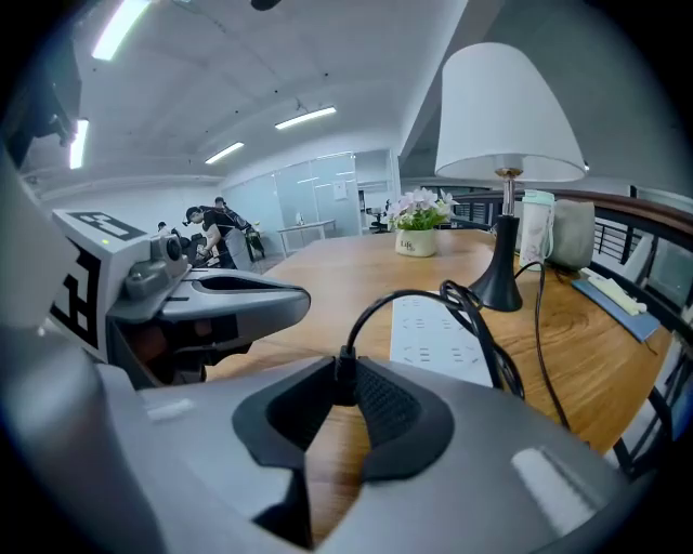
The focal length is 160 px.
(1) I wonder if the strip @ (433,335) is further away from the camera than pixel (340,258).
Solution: nope
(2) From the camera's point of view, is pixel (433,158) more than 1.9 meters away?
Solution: yep
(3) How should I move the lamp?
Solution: Hold it upright by its dark base or stem, avoid squeezing the shade, and keep its cord from snagging.
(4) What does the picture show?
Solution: A gripper holds the end of a black cable over a wooden table with a lamp, a white power strip and a pot of flowers, while people are in the room behind.
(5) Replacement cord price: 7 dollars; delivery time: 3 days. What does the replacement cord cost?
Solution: 7 dollars
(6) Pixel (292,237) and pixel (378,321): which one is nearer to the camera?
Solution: pixel (378,321)
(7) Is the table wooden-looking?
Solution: Yes, the tabletop has a brown wood look.
